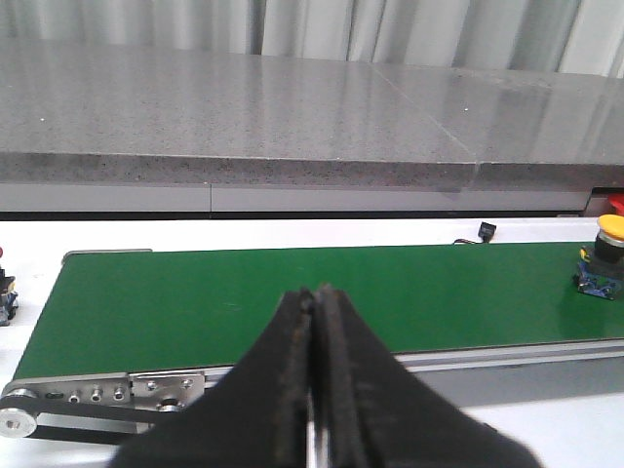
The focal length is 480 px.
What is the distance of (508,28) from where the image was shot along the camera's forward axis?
4.203 feet

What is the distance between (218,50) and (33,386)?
1.00 metres

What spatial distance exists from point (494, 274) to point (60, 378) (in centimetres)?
38.8

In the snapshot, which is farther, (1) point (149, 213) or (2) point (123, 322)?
(1) point (149, 213)

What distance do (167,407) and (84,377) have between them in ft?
0.20

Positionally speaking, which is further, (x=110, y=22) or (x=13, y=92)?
(x=110, y=22)

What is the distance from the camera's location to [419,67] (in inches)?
48.78

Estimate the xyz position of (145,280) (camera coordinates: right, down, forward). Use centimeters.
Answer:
(-14.9, 6.0, 42.8)

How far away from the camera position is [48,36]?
3.598 ft

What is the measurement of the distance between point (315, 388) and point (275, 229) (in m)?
0.55

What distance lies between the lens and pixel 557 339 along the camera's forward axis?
1.323 feet

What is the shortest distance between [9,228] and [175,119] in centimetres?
26.2

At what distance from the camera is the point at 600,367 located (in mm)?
479

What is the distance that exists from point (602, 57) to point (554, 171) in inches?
33.45

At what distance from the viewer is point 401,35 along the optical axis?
123.5cm

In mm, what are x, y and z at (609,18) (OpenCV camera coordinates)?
(789, -517, 1279)

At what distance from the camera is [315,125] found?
756mm

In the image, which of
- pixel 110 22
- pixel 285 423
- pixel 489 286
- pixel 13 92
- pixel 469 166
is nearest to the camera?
pixel 285 423

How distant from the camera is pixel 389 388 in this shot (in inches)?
2.87

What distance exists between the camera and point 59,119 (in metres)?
0.67

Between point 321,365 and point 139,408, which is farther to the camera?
point 139,408

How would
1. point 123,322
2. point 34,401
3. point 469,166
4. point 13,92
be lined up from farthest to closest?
point 13,92 → point 469,166 → point 123,322 → point 34,401

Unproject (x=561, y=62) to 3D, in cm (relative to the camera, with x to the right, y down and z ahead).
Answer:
(69.1, -41.6, 134.4)
